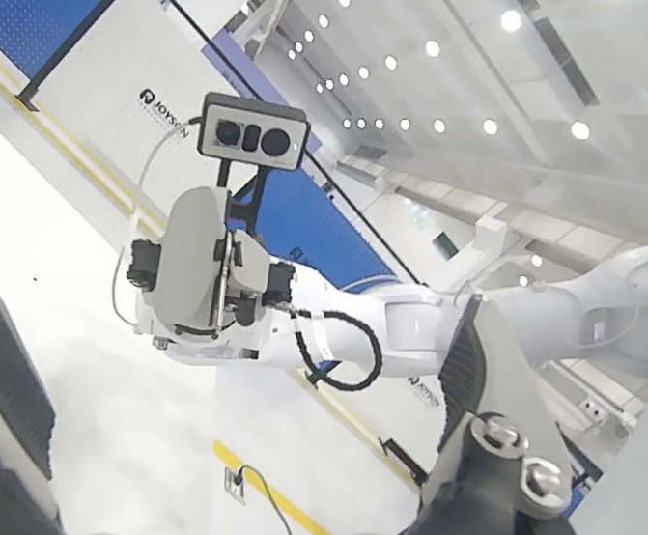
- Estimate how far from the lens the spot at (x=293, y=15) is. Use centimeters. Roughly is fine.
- Roughly 627 centimeters.
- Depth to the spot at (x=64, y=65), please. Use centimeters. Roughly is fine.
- It's about 264 centimeters away.
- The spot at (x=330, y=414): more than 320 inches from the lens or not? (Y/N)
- N.
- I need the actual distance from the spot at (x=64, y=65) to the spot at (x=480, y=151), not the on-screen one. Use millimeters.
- It comes to 5511 millimeters.
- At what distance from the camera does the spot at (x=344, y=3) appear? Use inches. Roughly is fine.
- About 246 inches from the camera.
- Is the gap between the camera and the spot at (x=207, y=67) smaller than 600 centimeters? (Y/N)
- Y.
